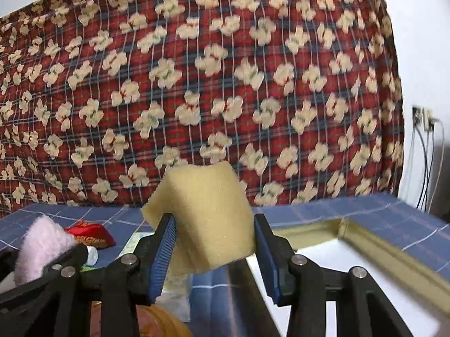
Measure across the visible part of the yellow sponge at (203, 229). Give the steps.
Real size ≈ 5.6 cm
Edges: (180, 165), (217, 267)
Size in pixels = sqrt((217 - 180)^2 + (267 - 165)^2) = 109 px
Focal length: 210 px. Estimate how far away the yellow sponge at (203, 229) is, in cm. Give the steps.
Distance from the camera = focal length * real size / size in pixels = 210 * 5.6 / 109 = 10.8 cm
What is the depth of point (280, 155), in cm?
51.1
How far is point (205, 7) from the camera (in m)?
0.438
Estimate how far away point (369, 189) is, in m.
0.525
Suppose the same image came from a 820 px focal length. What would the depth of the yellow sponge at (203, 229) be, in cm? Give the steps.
Distance from the camera = focal length * real size / size in pixels = 820 * 5.6 / 109 = 42.1 cm
